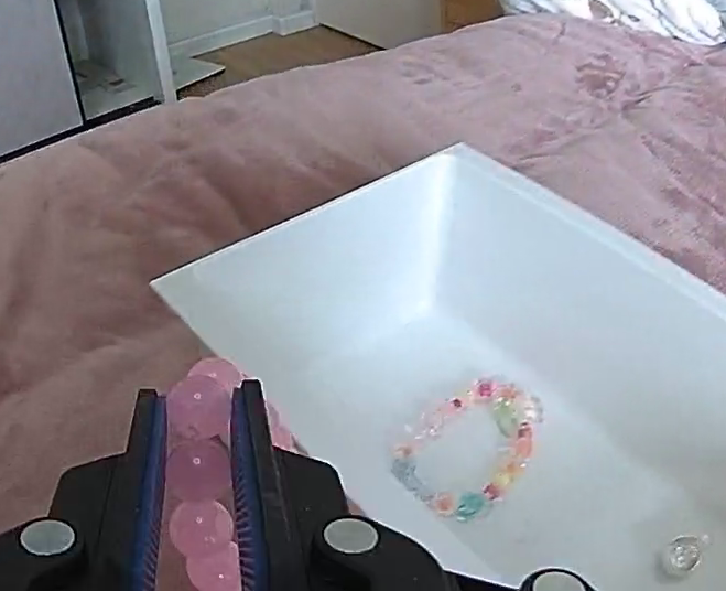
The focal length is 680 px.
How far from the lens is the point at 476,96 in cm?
57.9

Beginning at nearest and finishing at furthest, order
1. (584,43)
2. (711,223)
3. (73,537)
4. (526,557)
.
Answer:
(73,537) → (526,557) → (711,223) → (584,43)

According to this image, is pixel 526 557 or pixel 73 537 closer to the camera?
pixel 73 537

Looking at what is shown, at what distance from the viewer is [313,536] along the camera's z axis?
0.080 m

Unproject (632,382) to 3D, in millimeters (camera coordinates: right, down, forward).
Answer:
(132, 43, 308)

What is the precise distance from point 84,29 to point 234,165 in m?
1.795

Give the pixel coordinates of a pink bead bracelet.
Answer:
(203, 525)

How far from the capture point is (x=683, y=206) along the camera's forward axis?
1.615ft

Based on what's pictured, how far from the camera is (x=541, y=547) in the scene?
28.7 cm

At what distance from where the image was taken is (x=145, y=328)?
36.8 centimetres

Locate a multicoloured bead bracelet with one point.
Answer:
(473, 450)

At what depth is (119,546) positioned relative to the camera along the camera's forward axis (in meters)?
0.075

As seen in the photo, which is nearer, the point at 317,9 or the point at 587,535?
the point at 587,535

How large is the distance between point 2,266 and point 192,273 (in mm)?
201

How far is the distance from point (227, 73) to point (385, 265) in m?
1.969

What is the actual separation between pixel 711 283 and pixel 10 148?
5.170 feet

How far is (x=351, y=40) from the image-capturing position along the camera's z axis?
92.79 inches

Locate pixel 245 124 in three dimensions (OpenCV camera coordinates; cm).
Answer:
(-8.8, -13.0, 49.9)

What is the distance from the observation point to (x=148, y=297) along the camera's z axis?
0.381m
